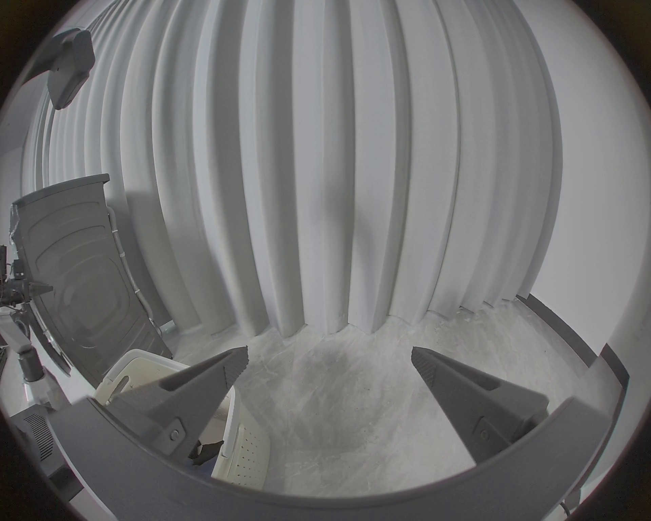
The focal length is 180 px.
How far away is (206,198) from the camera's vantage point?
529 millimetres

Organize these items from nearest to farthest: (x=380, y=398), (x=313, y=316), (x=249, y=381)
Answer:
(x=380, y=398) → (x=249, y=381) → (x=313, y=316)

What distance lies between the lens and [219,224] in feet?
1.784

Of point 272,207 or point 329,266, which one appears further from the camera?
point 329,266

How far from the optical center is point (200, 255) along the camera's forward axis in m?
0.650

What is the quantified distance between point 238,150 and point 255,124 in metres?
0.129

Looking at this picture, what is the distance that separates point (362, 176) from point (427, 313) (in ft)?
2.666

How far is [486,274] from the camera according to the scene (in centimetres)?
72.5

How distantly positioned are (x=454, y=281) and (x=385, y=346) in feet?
1.496

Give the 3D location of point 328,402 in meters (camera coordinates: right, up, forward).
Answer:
(0.007, -0.497, 0.515)

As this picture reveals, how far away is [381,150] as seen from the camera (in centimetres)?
49.2

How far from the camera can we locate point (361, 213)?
0.617 m

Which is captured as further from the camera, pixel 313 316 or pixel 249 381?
pixel 313 316

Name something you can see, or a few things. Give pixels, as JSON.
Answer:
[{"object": "basket", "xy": [136, 373]}]

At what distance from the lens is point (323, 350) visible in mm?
732

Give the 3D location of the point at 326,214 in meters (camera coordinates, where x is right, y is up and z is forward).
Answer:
(0.002, 0.150, 0.564)

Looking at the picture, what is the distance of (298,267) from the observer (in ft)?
2.321

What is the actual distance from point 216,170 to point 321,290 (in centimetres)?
57.4
